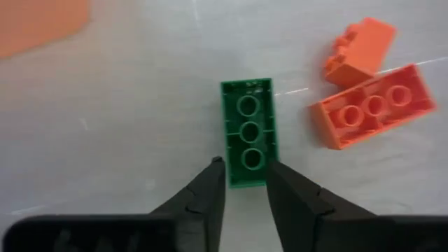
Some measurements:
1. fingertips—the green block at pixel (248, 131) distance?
The green block at pixel (248, 131) sits 2.5 centimeters from the gripper's fingertips.
